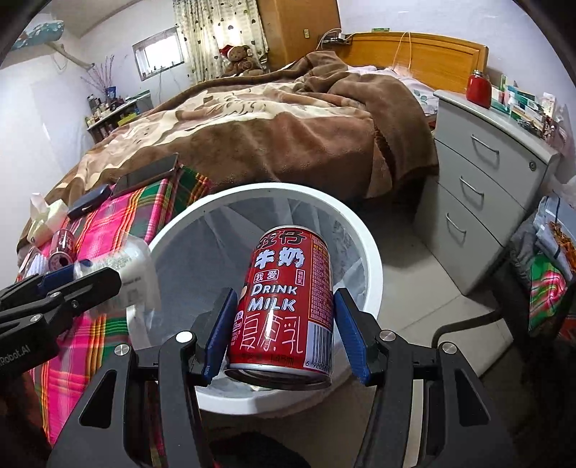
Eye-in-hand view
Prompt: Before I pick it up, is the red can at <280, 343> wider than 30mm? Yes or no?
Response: yes

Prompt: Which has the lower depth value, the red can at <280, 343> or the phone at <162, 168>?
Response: the red can

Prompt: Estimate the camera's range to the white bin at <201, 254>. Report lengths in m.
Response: 0.266m

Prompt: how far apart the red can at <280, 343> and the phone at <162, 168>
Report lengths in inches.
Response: 15.5in

